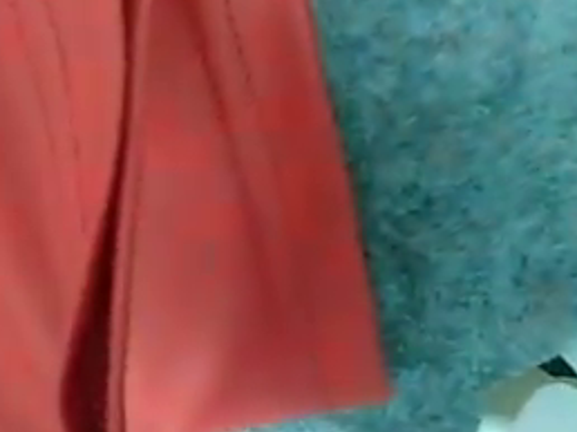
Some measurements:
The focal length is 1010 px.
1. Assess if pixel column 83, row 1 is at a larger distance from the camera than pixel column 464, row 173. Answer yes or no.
No.
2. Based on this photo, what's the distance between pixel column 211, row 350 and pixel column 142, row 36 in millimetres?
About 54 mm.
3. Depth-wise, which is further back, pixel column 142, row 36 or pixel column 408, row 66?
Pixel column 408, row 66.
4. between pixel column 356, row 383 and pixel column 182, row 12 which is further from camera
Pixel column 356, row 383.
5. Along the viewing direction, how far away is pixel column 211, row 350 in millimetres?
About 169 mm.
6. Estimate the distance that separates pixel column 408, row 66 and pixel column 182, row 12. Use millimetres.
About 41 mm.
